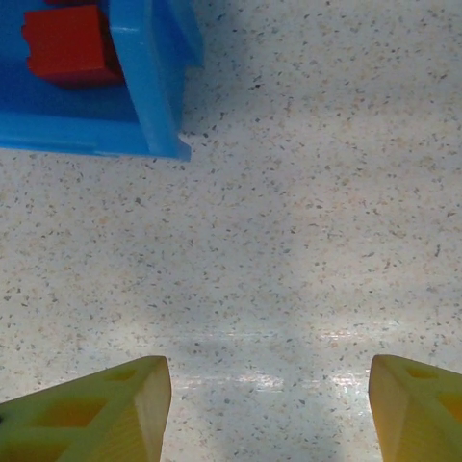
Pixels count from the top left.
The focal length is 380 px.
In the wrist view, the vertical jog that puts the tool tip in line with the red lego at (x=70, y=42) is 7.6 centimeters up.
To center on the red lego at (x=70, y=42), the arm must translate left.
The camera is separated from the red lego at (x=70, y=42) by 19.4 centimeters.
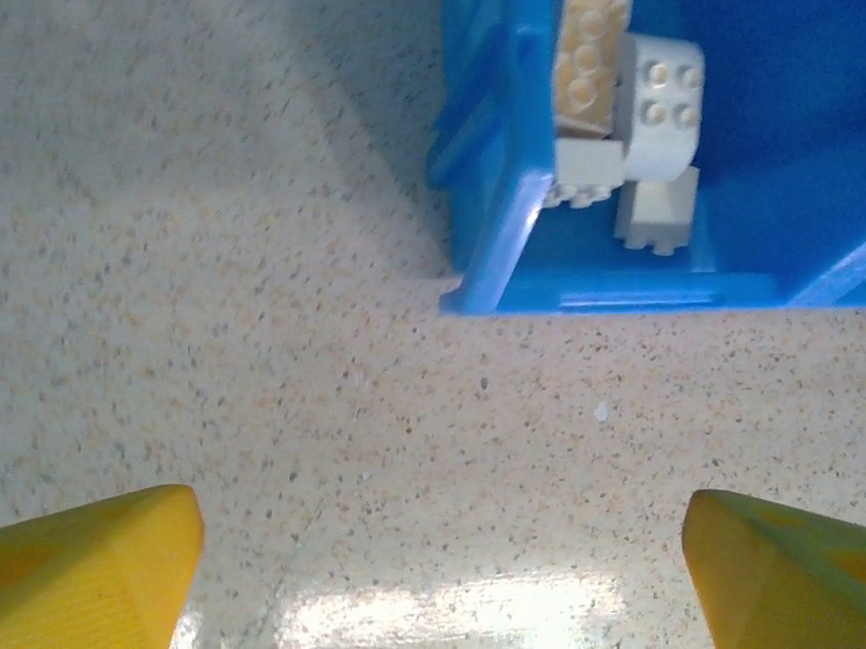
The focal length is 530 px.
In the wrist view, the vertical jog that puts the tool tip in line with the white lego at (x=659, y=91) is 6.0 centimeters up.
To center on the white lego at (x=659, y=91), the arm must translate right.
The camera is separated from the white lego at (x=659, y=91) by 22.1 centimeters.
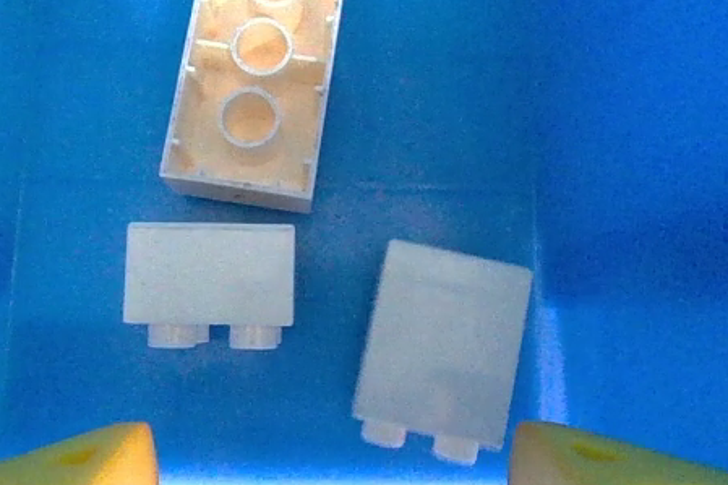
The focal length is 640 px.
To center on the white block at (x=448, y=315), the arm must translate right.
The camera is separated from the white block at (x=448, y=315) by 13.3 centimeters.
